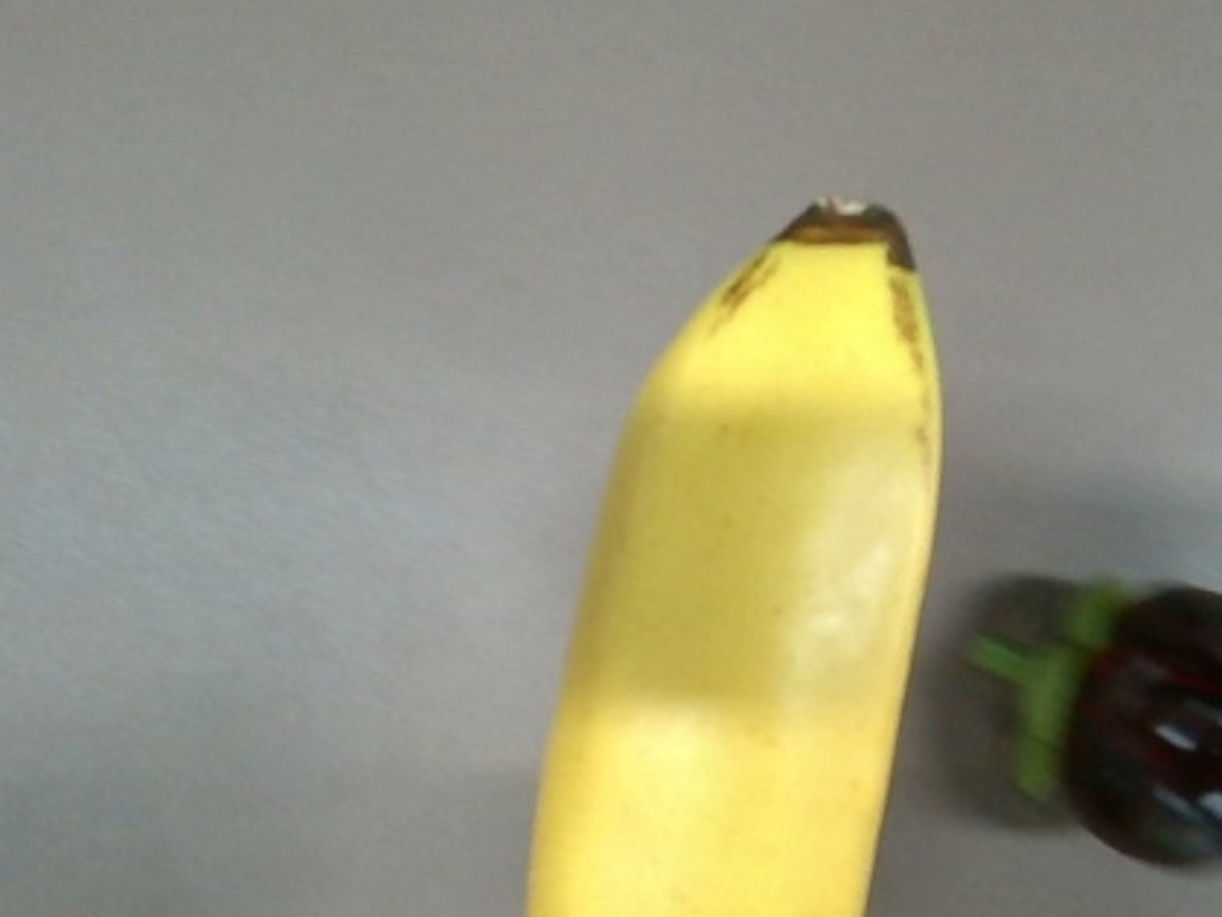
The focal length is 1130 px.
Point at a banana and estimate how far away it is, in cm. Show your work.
Position in the image: (746, 624)
Endpoints: (558, 718), (890, 755)
Size in pixels = √((890 − 558)² + (755 − 718)²) = 334 px
True size ≈ 3.3 cm
Distance from the camera = focal length × true size / size in pixels = 1130 × 3.3 / 334 = 11.2 cm
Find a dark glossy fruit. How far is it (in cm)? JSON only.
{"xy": [1194, 726], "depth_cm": 22.9}
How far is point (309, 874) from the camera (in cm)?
27.0
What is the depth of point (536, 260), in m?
0.269
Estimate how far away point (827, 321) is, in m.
0.108
